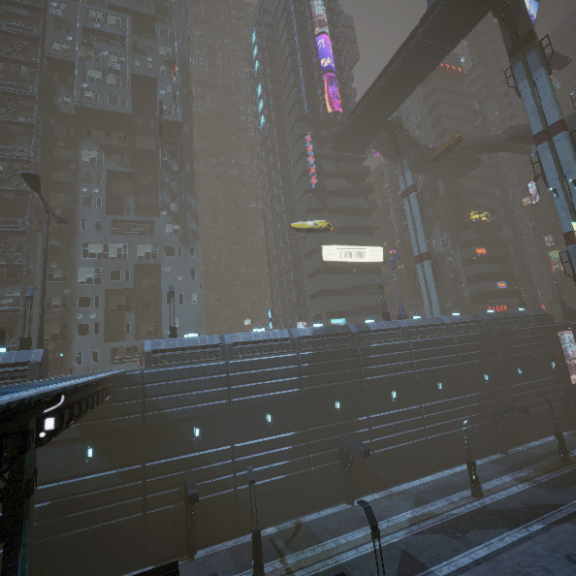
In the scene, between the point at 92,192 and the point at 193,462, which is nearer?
the point at 193,462

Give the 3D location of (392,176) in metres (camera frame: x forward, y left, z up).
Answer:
(59.38, -19.81, 21.46)

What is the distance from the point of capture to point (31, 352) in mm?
20175

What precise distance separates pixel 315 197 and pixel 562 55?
1573 inches

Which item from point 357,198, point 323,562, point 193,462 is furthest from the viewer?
point 357,198

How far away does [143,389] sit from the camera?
71.5 ft

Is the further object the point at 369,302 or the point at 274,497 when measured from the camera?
the point at 369,302

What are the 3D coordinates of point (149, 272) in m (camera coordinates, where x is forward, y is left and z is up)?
(40.83, 18.47, 2.05)

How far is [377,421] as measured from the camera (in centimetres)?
2772

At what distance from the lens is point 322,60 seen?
52.0 metres

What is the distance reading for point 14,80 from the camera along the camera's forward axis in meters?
34.1

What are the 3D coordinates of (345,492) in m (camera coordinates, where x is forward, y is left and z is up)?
(25.04, -4.52, -16.13)

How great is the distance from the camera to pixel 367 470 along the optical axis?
2659 centimetres

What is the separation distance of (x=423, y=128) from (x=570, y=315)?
3798cm

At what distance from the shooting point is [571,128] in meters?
33.6

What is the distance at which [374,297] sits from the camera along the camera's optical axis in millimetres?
44879

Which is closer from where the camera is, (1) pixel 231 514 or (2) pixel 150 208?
(1) pixel 231 514

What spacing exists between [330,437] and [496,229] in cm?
5061

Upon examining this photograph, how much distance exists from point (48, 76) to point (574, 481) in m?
65.7

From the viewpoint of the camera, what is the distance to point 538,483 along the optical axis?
25.5m

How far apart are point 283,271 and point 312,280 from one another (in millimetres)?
5952

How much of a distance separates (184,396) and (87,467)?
273 inches

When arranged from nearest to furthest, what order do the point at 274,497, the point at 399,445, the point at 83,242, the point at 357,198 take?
the point at 274,497
the point at 399,445
the point at 83,242
the point at 357,198
